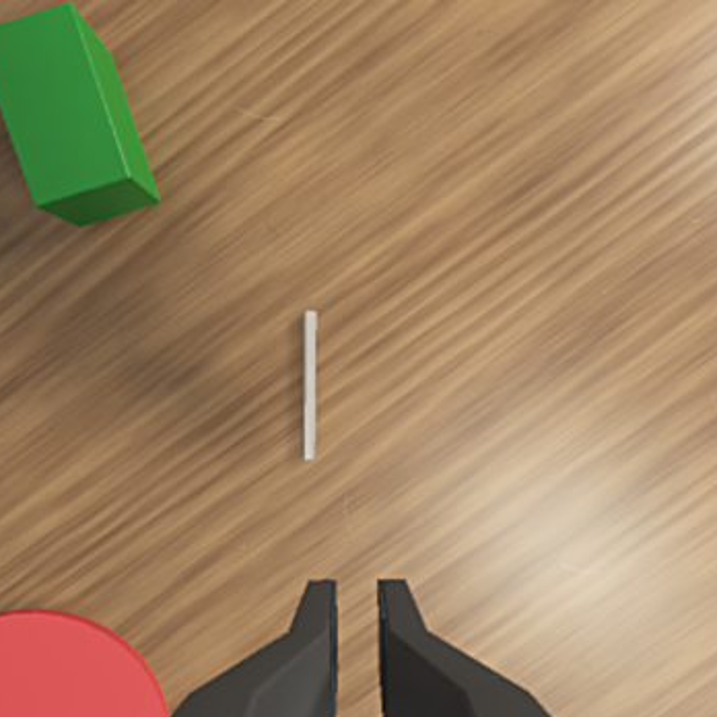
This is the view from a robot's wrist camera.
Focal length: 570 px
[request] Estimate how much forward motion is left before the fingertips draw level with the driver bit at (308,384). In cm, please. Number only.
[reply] 8.0
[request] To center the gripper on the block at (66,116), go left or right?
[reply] left
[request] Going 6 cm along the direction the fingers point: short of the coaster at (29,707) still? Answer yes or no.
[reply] yes
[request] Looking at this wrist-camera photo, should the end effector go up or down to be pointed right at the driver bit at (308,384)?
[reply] up
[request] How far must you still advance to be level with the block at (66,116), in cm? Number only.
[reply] 4.6
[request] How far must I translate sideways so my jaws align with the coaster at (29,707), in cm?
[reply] 12.4 left
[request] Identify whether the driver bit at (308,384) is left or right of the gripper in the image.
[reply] left
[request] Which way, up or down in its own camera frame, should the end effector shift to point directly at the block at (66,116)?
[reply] up
